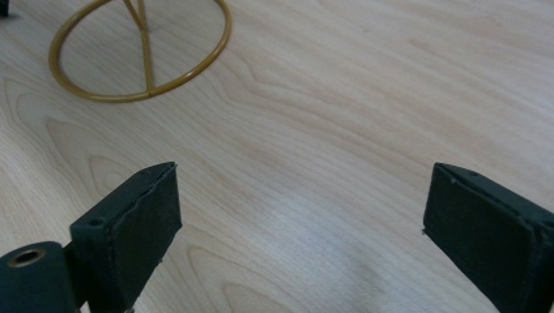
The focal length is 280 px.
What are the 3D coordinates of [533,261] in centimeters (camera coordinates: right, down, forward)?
(5.4, 2.2, 5.9)

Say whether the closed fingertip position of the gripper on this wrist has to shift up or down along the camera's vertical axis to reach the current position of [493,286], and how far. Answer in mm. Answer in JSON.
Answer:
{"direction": "down", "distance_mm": 23}

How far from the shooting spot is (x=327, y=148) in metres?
0.180

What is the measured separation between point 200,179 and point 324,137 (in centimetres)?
8.3

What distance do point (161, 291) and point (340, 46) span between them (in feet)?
0.687

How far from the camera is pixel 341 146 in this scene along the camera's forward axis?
18.0cm

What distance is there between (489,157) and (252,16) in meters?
0.213

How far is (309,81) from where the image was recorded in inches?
8.26

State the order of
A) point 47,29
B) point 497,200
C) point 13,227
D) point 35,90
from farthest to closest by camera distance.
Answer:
1. point 47,29
2. point 35,90
3. point 13,227
4. point 497,200

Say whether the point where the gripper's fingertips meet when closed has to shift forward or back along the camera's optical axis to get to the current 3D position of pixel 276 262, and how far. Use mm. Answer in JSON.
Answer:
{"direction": "forward", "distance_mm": 35}

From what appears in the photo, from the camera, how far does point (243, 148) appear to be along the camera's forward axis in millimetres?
185

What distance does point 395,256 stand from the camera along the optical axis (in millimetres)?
145

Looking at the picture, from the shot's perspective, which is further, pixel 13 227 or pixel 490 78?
pixel 490 78

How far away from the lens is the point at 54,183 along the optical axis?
0.181m

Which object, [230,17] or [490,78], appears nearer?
[490,78]

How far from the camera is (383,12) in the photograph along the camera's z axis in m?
0.245

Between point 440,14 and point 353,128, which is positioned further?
point 440,14

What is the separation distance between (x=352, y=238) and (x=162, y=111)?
154mm

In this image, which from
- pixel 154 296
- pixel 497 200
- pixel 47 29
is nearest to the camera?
pixel 497 200

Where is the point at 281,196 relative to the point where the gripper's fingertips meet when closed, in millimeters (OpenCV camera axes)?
(-6, 15, 54)

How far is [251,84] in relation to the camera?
0.212m

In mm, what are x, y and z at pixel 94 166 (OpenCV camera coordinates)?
(-119, 6, 185)

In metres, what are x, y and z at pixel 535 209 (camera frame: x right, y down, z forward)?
(0.059, 0.012, 0.064)

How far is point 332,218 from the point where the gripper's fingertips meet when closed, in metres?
0.057

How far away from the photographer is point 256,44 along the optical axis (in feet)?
0.768

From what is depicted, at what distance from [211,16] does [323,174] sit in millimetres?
185

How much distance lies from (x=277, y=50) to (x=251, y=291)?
6.99 inches
